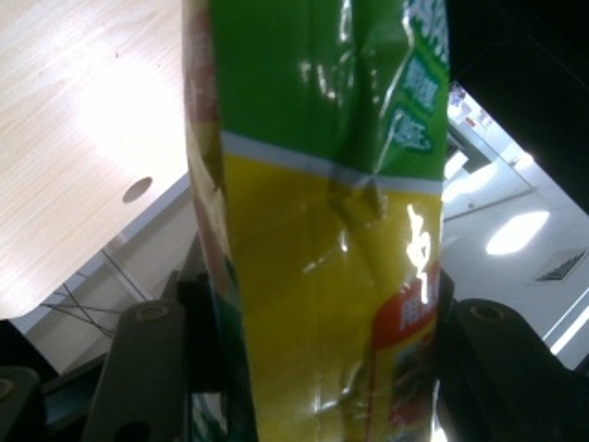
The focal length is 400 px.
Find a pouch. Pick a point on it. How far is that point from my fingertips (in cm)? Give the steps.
Where the fingertips would meet: at (290, 244), depth ≈ 11.2 cm
Pouch: at (321, 229), depth ≈ 6.0 cm
Forward = object depth − fingertip depth = 6.0 − 11.2 = -5.2 cm
Right of the fingertips ≈ 0.1 cm
Down from the fingertips ≈ -0.5 cm
Distance = √(forward² + right² + down²) = √((-5.2)² + 0.1² + (-0.5)²) = 5.2 cm
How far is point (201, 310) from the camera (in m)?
0.08
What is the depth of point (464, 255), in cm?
295.3
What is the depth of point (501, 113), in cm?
134.7
